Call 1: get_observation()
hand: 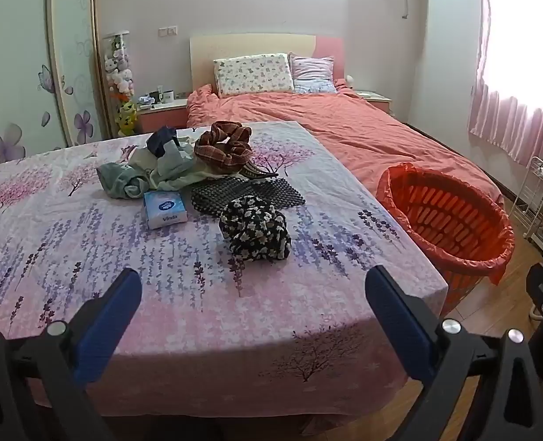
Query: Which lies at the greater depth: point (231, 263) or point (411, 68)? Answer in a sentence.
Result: Point (411, 68) is the farther one.
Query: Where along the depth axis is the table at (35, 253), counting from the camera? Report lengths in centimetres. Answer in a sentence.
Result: The table at (35, 253) sits about 26.2 centimetres away.
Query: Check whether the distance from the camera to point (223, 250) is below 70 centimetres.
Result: yes
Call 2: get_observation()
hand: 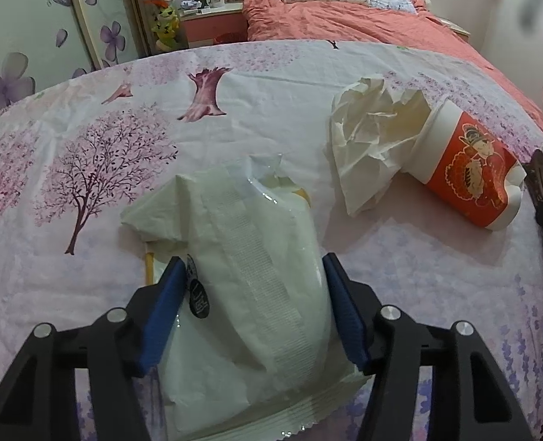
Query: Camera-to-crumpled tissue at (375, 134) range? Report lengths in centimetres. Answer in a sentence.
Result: It's roughly 13.2 centimetres from the lens.
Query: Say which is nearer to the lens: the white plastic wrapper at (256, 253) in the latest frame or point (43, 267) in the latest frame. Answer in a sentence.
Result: The nearer one is the white plastic wrapper at (256, 253) in the latest frame.
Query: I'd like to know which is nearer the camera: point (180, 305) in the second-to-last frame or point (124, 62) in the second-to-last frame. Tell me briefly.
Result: Point (180, 305) in the second-to-last frame.
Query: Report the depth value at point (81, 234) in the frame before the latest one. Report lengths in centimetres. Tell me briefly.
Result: Roughly 30.4 centimetres.
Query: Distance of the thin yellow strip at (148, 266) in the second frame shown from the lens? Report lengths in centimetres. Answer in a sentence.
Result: It's 12.5 centimetres away.
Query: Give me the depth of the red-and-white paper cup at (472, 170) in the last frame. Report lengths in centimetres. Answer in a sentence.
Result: The red-and-white paper cup at (472, 170) in the last frame sits about 11.9 centimetres away.
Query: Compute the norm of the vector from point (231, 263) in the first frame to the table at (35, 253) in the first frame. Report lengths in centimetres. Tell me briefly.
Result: About 27.6 centimetres, straight-line.
